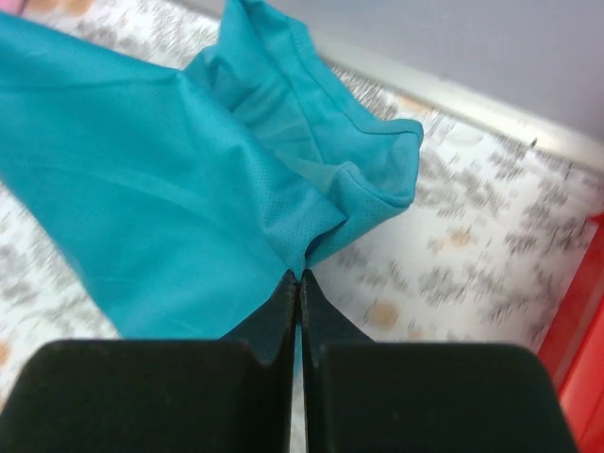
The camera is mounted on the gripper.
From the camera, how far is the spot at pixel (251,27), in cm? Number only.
27.6
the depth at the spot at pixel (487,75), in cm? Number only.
24.6
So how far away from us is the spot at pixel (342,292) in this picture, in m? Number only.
0.244
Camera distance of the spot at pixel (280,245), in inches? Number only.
5.7
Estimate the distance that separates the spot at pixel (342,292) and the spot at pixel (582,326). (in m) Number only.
0.129
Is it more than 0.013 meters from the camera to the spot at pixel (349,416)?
Yes.
